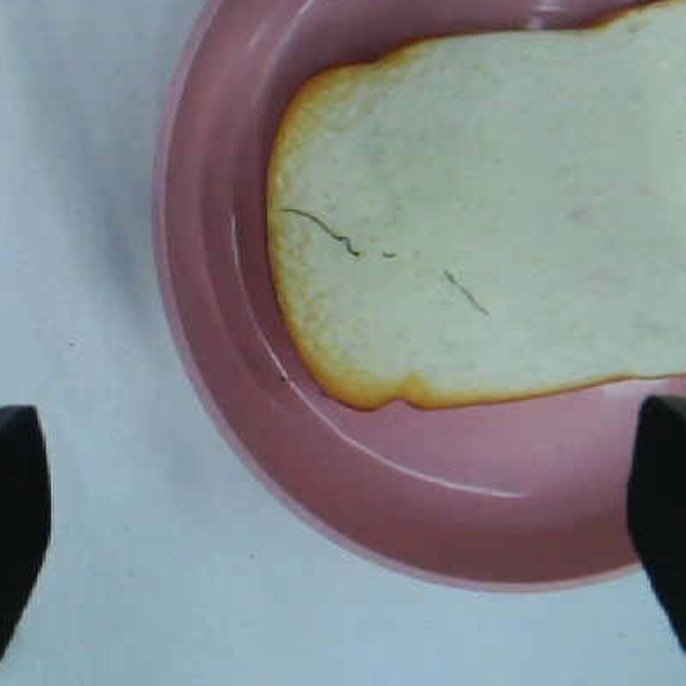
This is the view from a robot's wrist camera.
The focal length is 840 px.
Question: How far in front of the end effector tip, along its axis, is the pink plate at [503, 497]?
Answer: Approx. 111mm

Question: To get the tool pointing straight at the pink plate, which way do I go and by how much?
Answer: Right: 52mm; down: 93mm

Question: Suppose you drive the end effector forward by 77mm. Would you still come up short of the bread slice? Write 1 for yes and 0 for no.
Answer: 1

Question: Please report the left/right offset of the bread slice from the gripper.
Answer: Right: 46mm

